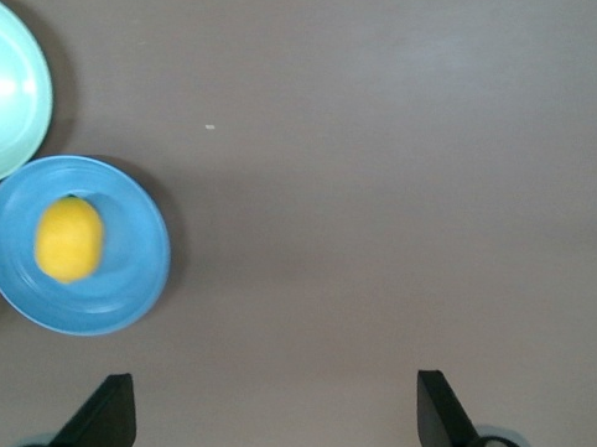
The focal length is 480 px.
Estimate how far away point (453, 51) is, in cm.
48.4
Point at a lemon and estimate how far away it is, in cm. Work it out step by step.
Location: (69, 238)
Endpoints: (68, 197), (68, 282)
Size in pixels = 282 - 197 = 85 px
Physical size ≈ 8.7 cm
Depth = focal length * physical size / size in pixels = 480 * 8.7 / 85 = 49.1 cm
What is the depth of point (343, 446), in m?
0.581
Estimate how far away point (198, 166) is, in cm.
50.9
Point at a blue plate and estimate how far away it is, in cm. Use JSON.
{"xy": [130, 261], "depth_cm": 52.1}
